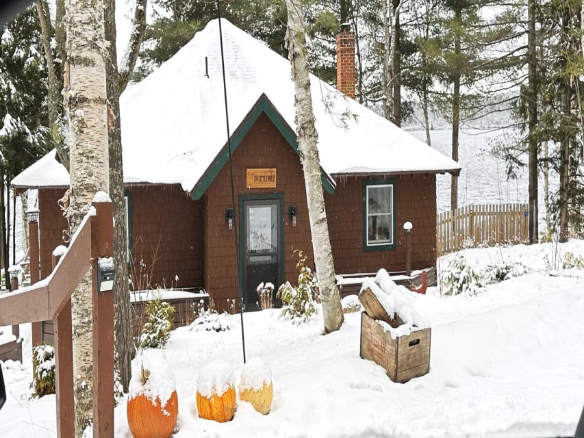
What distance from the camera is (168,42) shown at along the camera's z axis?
23188mm

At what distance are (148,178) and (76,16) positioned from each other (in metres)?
7.99

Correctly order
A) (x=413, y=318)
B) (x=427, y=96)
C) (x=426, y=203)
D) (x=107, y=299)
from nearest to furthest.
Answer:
1. (x=107, y=299)
2. (x=413, y=318)
3. (x=426, y=203)
4. (x=427, y=96)

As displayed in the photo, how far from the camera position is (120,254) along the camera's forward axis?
614 cm

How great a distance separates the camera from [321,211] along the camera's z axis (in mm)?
8641

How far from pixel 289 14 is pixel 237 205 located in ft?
18.3

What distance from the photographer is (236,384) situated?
526 centimetres

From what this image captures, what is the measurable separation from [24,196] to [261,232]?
14.0 m

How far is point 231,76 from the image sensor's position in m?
15.7

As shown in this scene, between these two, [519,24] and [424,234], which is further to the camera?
[519,24]

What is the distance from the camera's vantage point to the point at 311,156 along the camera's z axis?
855cm

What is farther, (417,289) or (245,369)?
(417,289)

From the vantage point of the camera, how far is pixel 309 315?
1034cm

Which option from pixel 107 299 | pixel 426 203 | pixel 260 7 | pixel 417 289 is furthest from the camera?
pixel 260 7

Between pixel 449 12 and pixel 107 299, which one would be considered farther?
pixel 449 12

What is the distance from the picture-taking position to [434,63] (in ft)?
72.1

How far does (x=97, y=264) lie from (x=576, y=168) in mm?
19886

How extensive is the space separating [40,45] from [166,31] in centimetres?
416

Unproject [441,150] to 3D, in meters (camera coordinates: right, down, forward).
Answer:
(14.17, -6.44, 59.91)

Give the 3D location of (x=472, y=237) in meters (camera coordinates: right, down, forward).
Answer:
(5.93, 0.60, 20.81)

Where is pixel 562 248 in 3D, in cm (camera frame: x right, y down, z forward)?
(694, 76, 1627)

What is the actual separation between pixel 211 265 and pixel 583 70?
9139 mm

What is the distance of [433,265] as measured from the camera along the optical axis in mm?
15852
